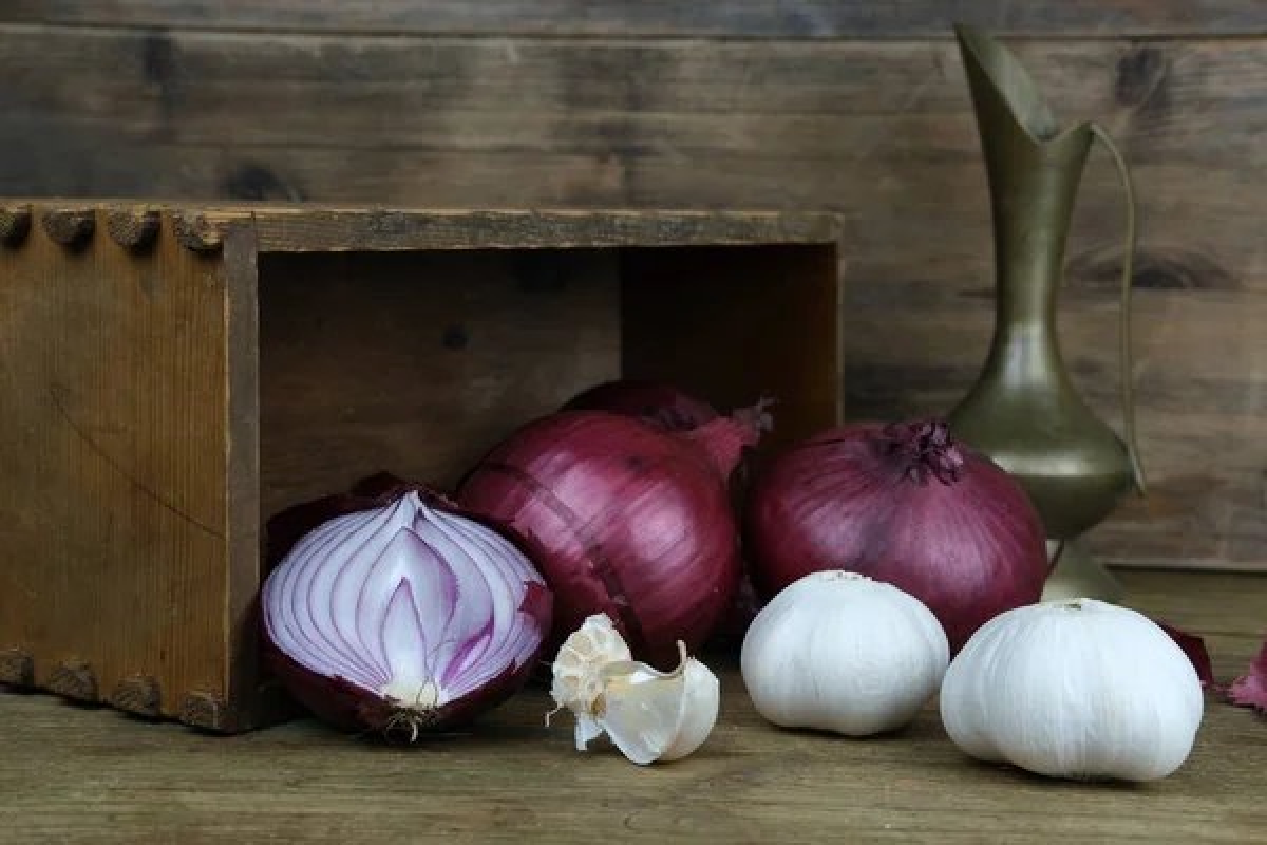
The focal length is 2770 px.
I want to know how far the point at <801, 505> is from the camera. approximately 32.0 in
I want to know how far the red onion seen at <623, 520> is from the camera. approximately 30.8 in
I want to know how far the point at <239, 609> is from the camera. approximately 28.7 in
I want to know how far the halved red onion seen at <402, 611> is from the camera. approximately 28.4 in
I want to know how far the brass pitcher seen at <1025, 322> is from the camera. approximately 35.9 in
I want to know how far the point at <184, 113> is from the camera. approximately 40.0 in
